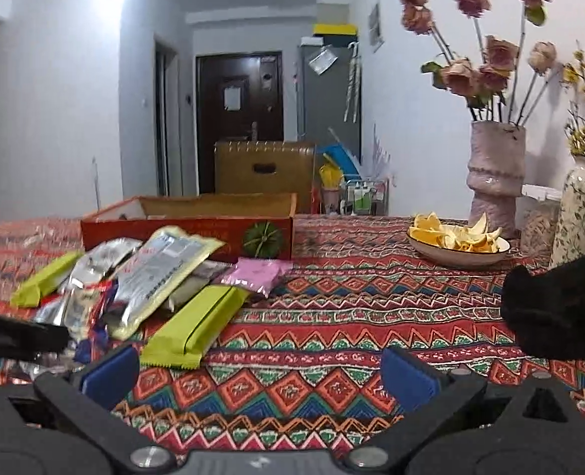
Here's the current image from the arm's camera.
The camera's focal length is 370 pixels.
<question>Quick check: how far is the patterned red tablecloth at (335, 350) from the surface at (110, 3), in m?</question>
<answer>3.361 m.</answer>
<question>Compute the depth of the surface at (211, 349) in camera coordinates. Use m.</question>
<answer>0.311 m.</answer>
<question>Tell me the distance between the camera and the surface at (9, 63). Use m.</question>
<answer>2.504 m.</answer>
